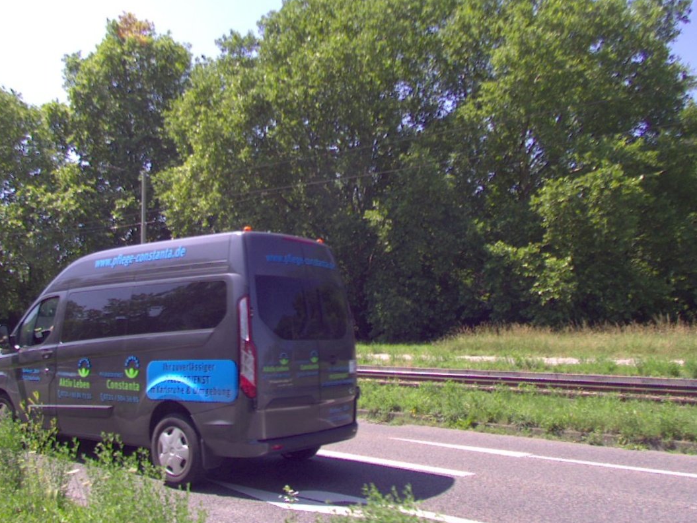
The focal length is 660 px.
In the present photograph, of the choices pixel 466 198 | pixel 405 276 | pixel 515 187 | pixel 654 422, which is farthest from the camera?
pixel 515 187

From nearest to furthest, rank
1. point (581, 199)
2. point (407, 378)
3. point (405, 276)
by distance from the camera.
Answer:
1. point (407, 378)
2. point (405, 276)
3. point (581, 199)

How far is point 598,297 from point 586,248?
3.03m

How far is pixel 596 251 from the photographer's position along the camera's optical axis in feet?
126

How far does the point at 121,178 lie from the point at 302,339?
157 feet

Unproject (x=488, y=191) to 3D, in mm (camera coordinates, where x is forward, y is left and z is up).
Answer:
(46626, -9400, 4543)

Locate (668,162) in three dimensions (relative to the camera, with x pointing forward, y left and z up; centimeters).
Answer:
(3664, -1645, 492)

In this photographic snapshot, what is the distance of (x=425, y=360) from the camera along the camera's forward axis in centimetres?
568

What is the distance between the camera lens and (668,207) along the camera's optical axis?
3582 centimetres

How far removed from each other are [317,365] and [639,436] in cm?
590

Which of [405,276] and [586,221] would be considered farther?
[586,221]

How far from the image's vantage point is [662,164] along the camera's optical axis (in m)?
35.5

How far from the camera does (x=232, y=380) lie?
5469 millimetres

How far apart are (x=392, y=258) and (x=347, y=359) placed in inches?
40.1

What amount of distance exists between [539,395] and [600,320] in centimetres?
2576

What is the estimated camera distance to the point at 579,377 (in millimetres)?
17413

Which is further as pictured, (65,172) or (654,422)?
(65,172)

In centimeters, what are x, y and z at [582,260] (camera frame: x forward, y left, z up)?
(3362, -1126, -2)

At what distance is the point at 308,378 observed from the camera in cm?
508

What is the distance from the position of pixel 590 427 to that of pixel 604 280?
1068 inches

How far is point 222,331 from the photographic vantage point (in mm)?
5538

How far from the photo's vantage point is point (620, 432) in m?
9.32

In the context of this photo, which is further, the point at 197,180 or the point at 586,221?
the point at 197,180
